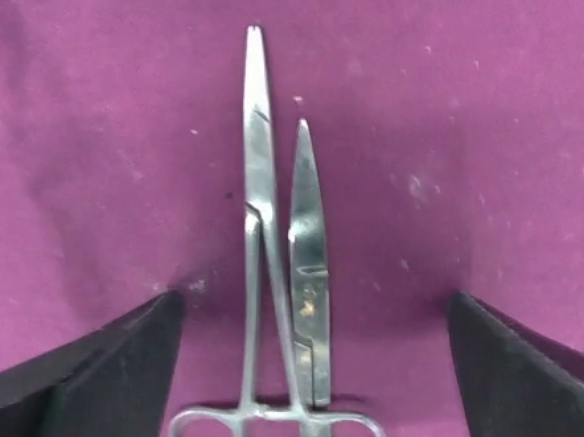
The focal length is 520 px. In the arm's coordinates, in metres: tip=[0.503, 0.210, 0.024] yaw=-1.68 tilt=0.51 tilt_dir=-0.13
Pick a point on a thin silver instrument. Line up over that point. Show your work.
Thin silver instrument: pixel (304, 341)
Spot straight below the gripper: (312, 305)
Offset right in the picture ≈ -0.003 m
Offset up in the picture ≈ -0.012 m
Picture right, in the arm's axes = (cos(yaw), sin(yaw)) = (cos(-1.68), sin(-1.68)) = (-0.109, -0.994)
Picture up, in the arm's axes = (-sin(yaw), cos(yaw)) = (0.994, -0.109)
Move = offset right · picture right + offset up · picture up = -0.003 · (-0.109, -0.994) + (-0.012) · (0.994, -0.109) = (-0.012, 0.004) m
Target = tip + move = (0.503, 0.210) + (-0.012, 0.004) = (0.491, 0.214) m
Distance to move = √((-0.012)² + 0.004²) = 0.013 m
Lined up before moving (within 0.02 m)? 0.013 < 0.02, so yes
